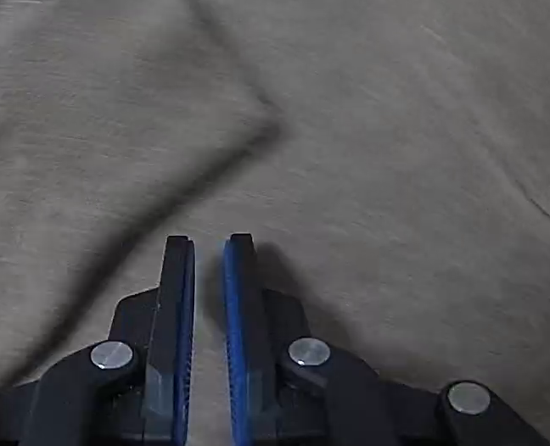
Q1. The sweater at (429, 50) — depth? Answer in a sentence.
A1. The sweater at (429, 50) sits about 11.0 cm away.

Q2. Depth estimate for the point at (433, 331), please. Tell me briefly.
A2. Around 11.4 cm.

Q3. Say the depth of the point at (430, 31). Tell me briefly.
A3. Around 11.0 cm.

